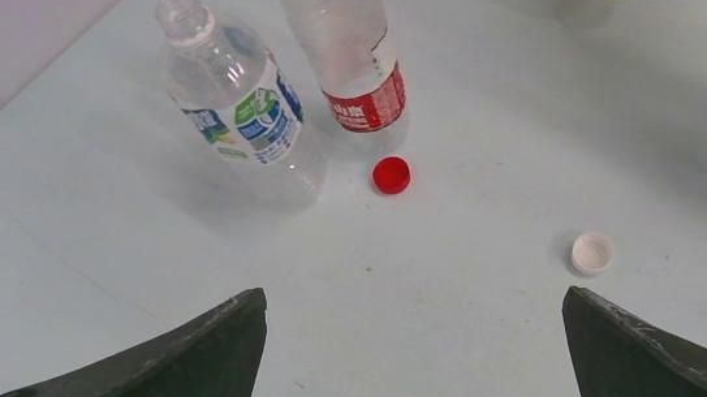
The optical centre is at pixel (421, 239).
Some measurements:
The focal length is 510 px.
Give the coordinates of the red label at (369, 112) relative to where the fingertips meet when the gripper is closed, in millimeters, camera axes x right, y up, z backward.
[-38, 116, -244]
